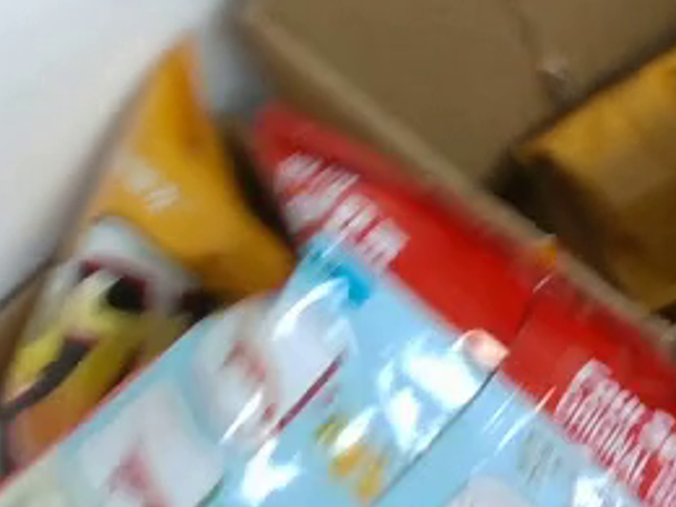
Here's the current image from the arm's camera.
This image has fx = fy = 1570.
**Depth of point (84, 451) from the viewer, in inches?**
Approx. 13.5 inches.

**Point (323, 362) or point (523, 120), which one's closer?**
Point (323, 362).

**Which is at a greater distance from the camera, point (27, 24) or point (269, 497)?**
Point (27, 24).

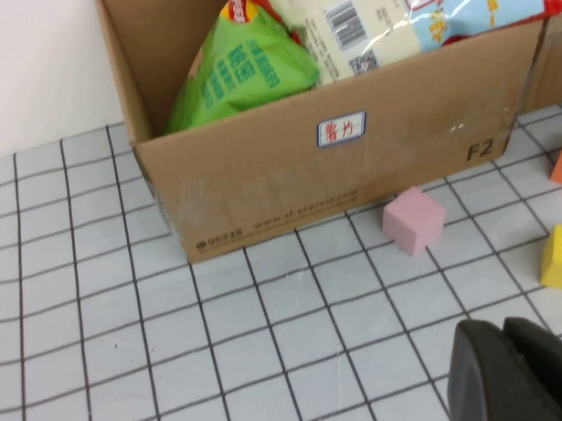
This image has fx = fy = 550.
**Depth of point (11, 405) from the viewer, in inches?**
Approx. 16.1 inches.

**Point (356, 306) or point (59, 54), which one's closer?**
Point (356, 306).

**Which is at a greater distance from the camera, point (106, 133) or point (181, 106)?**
Point (106, 133).

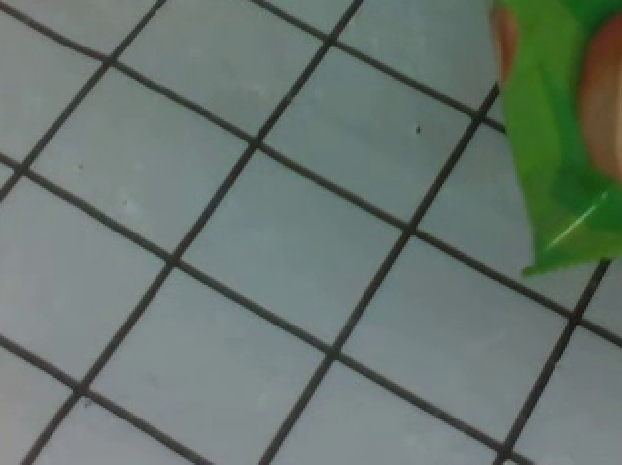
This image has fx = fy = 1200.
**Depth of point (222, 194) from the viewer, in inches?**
Approx. 12.3 inches.

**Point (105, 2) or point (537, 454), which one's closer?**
Point (537, 454).

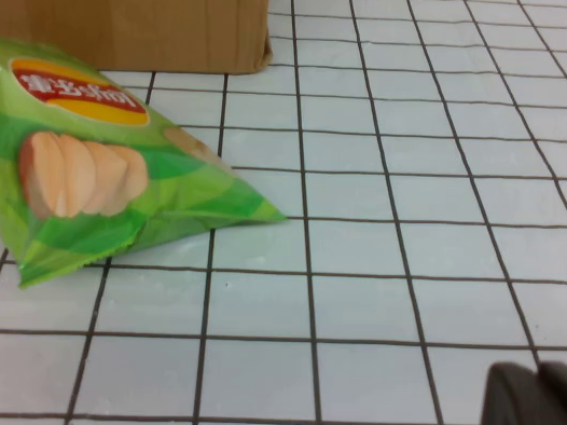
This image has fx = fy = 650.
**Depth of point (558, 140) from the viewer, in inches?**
Approx. 16.0 inches.

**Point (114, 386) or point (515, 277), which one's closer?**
Point (114, 386).

